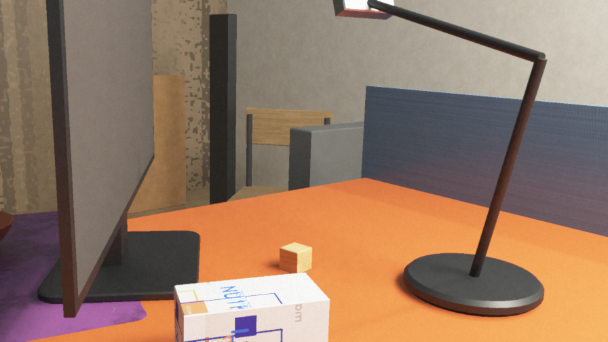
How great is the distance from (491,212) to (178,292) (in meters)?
0.355

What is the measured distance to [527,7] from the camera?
2.535 m

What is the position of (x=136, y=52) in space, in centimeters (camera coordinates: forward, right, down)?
(75.7, -21.8, -15.4)

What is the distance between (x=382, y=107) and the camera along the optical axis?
1215 mm

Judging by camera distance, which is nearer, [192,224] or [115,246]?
[115,246]

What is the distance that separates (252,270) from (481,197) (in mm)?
522

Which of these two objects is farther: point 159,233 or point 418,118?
point 418,118

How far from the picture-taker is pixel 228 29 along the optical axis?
2.774 metres

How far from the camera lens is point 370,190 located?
116.0cm

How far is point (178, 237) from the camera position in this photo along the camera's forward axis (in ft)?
2.633

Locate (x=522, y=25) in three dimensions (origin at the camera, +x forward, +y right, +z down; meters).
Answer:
(2.564, 0.961, -0.641)

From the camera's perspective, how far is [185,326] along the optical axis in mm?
446

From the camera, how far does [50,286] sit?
0.629 meters

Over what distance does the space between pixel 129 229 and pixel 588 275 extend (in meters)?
0.636

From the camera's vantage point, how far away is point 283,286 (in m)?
0.506

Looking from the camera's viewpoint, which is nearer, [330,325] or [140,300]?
[330,325]

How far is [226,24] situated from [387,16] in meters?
2.066
